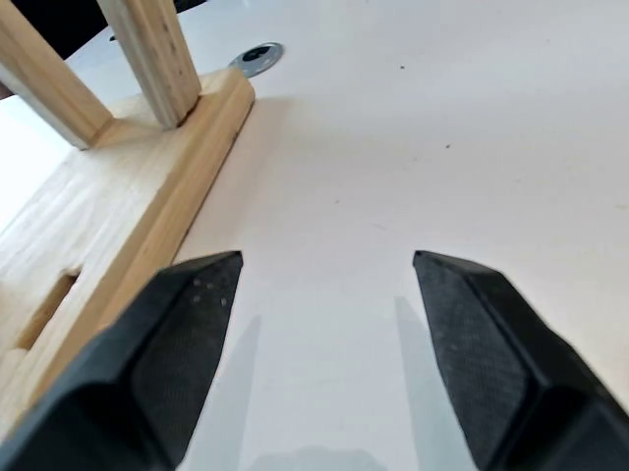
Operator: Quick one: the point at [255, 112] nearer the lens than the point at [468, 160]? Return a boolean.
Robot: false
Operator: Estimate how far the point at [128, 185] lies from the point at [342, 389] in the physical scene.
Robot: approx. 16 cm
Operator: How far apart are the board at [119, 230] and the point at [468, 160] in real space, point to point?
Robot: approx. 17 cm
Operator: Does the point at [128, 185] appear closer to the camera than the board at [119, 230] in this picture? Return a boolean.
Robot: false
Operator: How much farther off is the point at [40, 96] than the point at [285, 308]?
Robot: approx. 7 cm
